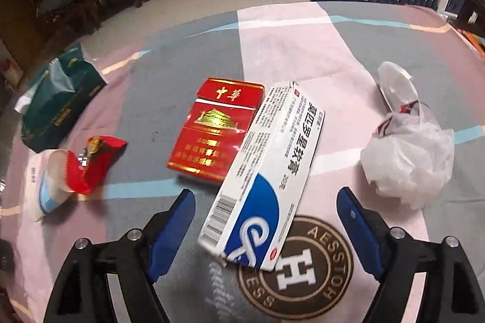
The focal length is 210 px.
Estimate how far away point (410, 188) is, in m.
0.108
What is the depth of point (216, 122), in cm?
16.3
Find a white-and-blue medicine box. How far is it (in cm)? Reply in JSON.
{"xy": [264, 173], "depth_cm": 12.8}
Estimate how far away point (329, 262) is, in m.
0.125
